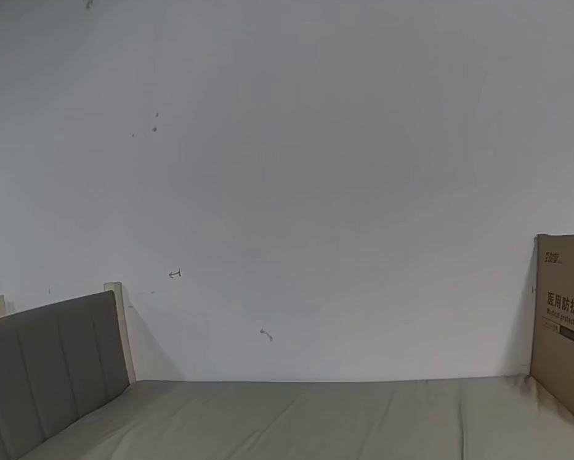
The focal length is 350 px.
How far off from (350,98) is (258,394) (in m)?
0.991

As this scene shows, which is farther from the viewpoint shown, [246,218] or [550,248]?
[246,218]

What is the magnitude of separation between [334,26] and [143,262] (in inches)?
42.31

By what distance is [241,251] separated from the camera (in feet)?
3.861

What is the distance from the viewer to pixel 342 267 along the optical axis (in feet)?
3.600

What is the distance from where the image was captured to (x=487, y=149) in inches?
39.74

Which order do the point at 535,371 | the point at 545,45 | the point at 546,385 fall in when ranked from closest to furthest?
1. the point at 546,385
2. the point at 535,371
3. the point at 545,45

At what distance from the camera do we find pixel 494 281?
981 mm

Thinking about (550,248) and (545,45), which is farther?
(545,45)

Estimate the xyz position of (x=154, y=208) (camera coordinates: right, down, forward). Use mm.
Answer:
(-486, -95, 1264)

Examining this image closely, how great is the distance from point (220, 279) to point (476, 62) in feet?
3.772

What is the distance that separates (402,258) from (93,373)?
1.096 m

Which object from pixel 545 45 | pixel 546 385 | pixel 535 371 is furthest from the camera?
pixel 545 45

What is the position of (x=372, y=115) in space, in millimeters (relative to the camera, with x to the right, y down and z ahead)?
(259, -382, 1103)

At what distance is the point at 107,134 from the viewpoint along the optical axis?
4.401 feet

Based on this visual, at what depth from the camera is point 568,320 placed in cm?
71.8

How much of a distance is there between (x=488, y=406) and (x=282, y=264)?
0.767 m

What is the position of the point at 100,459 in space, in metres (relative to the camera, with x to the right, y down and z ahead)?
(-0.486, 0.488, 0.653)

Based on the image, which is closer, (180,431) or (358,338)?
(180,431)

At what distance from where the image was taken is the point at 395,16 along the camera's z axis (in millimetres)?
1103

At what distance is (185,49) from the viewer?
1.283 m

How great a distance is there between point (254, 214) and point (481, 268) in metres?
0.763

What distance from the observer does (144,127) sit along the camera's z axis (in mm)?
1298
